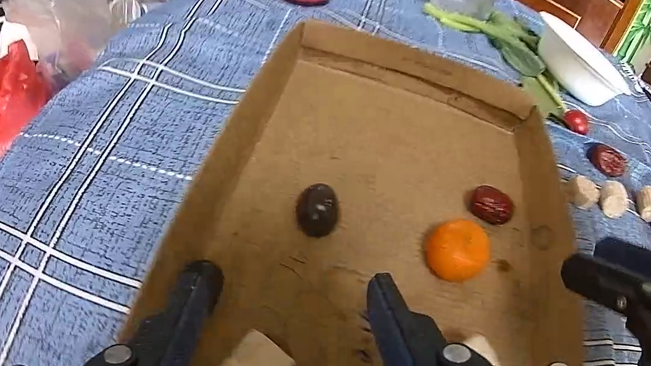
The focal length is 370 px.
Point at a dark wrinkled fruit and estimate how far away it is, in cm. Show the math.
Pixel: (317, 206)
Edges: (317, 184), (317, 237)
Size in the image = 237 - 184 = 53 px
True size ≈ 2.7 cm
Depth = focal length * true size / size in the image = 370 * 2.7 / 53 = 18.8 cm
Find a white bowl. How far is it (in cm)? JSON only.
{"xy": [574, 62], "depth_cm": 29.7}
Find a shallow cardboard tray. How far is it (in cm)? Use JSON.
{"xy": [401, 128], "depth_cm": 25.3}
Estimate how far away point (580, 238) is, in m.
0.213
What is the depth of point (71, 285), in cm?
15.9
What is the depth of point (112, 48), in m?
0.267
